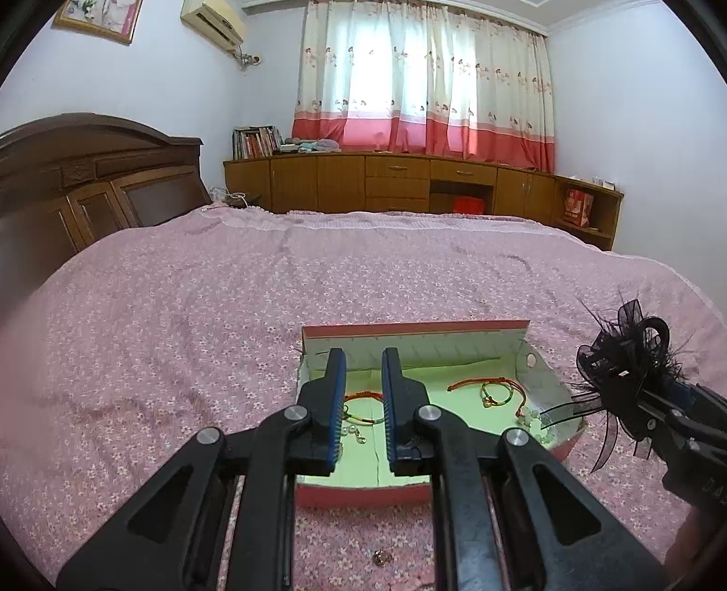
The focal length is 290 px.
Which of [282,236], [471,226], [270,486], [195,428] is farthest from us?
[471,226]

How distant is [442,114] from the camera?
209.5cm

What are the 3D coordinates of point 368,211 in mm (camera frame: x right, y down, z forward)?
(38, -657, 2164)

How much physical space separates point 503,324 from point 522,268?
13.30 inches

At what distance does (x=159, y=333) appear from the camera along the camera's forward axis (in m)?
0.370

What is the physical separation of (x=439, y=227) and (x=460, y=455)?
106.6 centimetres

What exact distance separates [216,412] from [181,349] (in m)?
0.153

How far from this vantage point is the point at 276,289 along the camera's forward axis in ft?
1.632

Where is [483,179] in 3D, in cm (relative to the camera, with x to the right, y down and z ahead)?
(98.8, -95.3, 207.0)

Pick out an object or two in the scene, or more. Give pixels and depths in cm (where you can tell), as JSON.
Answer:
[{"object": "multicoloured cord bracelet", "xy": [362, 420]}, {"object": "clip", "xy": [631, 355]}, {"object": "dark wooden headboard", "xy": [88, 187]}, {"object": "small gold ring", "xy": [379, 557]}, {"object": "red cord bracelet", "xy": [502, 380]}, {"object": "shallow pink box", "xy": [412, 327], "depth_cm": 30.2}]

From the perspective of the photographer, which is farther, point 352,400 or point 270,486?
point 352,400

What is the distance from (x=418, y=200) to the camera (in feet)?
7.038

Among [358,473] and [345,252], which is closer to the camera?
[358,473]

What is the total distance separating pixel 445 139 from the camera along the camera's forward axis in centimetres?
221.1

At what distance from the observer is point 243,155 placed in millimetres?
2089

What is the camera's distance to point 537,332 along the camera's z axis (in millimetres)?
390

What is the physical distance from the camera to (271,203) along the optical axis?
6.862ft

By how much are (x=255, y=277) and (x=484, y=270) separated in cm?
46.6
